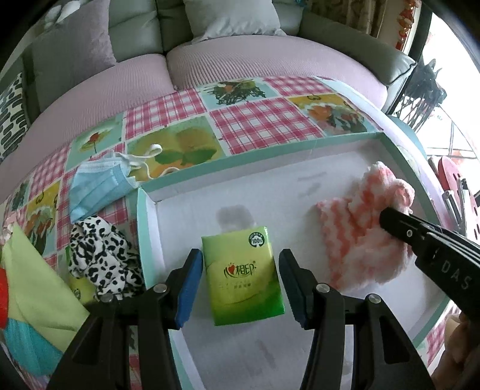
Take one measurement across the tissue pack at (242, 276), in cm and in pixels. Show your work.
Physical size ≈ 4.5 cm
Opposite edges: (207, 283), (276, 270)
Apparent size = √((276 - 207)² + (283 - 270)²) = 70 px
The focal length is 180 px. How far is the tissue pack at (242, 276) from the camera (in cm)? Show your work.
Distance = focal length · physical size / apparent size = 180 · 4.5 / 70 = 11.6 cm
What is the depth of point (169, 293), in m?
0.075
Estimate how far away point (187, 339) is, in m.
0.110
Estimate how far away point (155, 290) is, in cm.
7.5
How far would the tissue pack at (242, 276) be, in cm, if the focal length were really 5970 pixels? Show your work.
Distance = focal length · physical size / apparent size = 5970 · 4.5 / 70 = 383.8 cm
